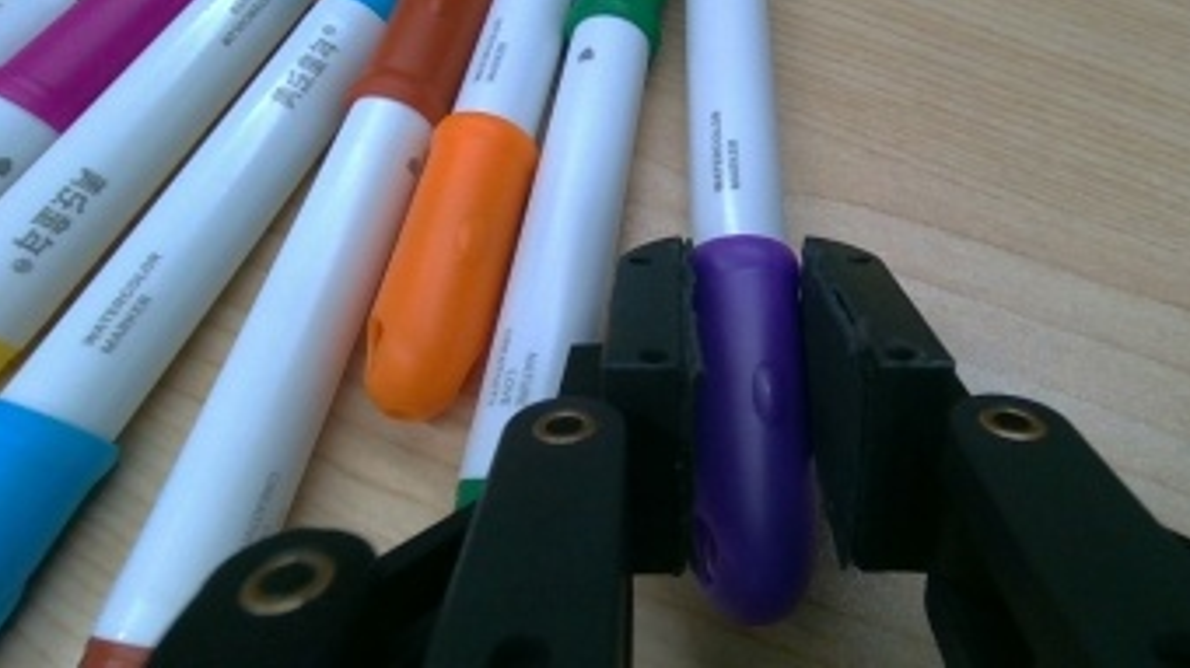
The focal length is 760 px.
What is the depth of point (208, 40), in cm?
13.2
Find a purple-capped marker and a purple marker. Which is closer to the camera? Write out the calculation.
Purple-capped marker: pixel (40, 89), depth ≈ 12.4 cm
Purple marker: pixel (750, 466), depth ≈ 8.0 cm
Compare the depths: 8.0 < 12.4
Answer: purple marker
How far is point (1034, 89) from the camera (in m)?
0.147
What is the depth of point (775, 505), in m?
0.079
